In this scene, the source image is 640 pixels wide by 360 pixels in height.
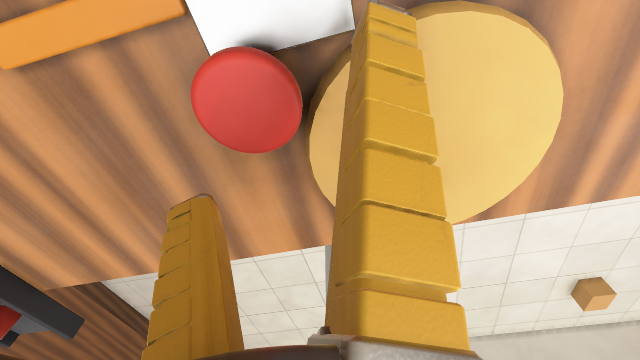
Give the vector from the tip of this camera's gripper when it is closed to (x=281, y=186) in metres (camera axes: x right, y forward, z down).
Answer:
(-0.028, 0.052, 0.006)

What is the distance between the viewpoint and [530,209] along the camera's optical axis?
20.6cm

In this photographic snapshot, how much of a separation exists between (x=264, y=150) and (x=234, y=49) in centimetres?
4.9

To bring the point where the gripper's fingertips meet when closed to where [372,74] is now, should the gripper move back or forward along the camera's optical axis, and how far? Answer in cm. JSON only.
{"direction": "back", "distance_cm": 7.6}

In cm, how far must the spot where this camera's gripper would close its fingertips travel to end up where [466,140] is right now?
8.5

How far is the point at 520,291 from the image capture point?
1825 mm

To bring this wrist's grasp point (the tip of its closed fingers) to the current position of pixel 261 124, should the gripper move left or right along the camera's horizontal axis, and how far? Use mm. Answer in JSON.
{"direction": "left", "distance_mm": 30}

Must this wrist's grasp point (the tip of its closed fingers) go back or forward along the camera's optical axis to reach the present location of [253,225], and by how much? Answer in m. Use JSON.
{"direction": "forward", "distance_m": 0.076}

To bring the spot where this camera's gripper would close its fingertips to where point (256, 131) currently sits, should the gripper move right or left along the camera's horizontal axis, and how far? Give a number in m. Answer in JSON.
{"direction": "left", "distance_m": 0.033}

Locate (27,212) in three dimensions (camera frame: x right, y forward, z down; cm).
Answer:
(-22.4, 20.9, 2.5)

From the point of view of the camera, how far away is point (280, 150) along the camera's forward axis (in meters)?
0.175

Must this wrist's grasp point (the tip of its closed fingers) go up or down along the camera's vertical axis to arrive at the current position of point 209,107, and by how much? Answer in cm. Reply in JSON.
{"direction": "up", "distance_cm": 3.3}

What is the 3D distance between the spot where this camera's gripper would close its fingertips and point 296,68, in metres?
0.060

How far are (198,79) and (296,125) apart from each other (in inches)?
1.85

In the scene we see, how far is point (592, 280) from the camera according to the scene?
1.713 metres

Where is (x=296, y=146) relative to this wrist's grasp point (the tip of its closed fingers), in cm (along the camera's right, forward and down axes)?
(-1.6, 3.2, -2.0)

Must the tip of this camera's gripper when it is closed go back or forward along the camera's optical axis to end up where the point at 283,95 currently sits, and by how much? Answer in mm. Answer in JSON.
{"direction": "back", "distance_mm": 18}

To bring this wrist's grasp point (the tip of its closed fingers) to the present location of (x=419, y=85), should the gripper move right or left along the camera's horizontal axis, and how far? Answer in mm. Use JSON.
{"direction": "right", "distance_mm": 23}

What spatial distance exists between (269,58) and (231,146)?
0.049 meters

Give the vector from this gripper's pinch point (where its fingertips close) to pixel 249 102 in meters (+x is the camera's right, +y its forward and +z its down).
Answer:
(-0.034, -0.016, -0.034)
